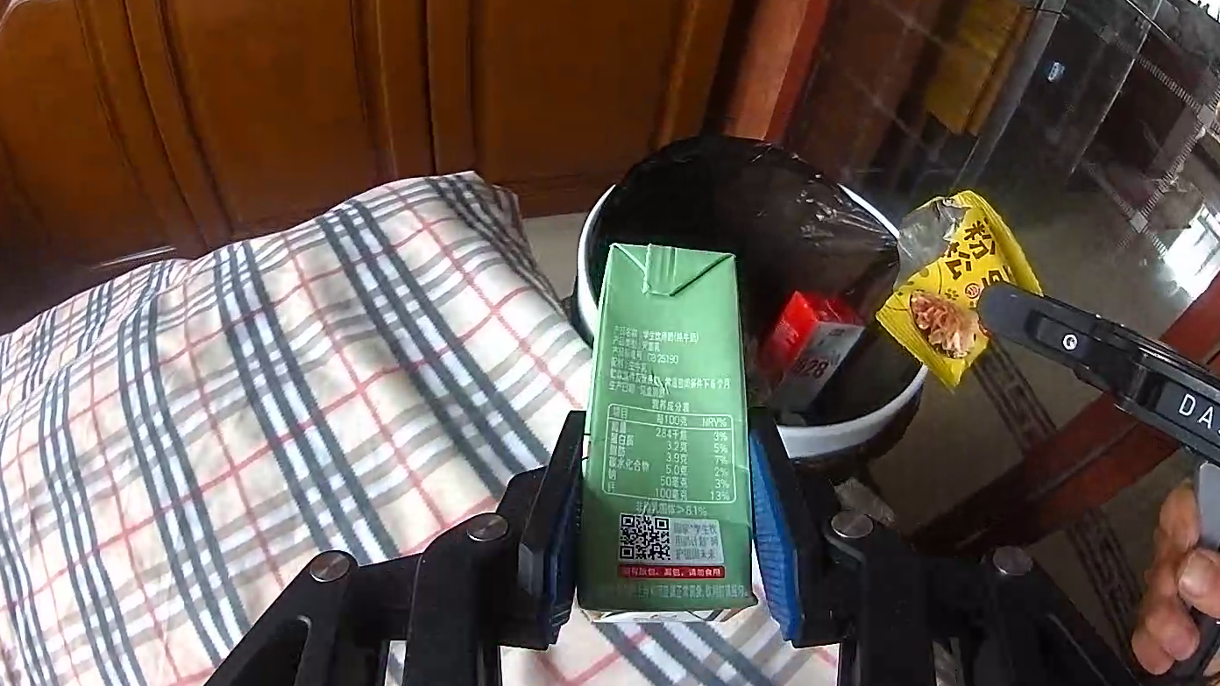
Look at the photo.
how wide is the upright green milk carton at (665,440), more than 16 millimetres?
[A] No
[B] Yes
B
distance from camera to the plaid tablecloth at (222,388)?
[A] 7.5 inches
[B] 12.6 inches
A
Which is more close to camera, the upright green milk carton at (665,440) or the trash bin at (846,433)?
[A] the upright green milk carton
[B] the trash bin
A
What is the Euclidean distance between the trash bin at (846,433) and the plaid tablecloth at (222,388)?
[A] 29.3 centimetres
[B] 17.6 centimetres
A
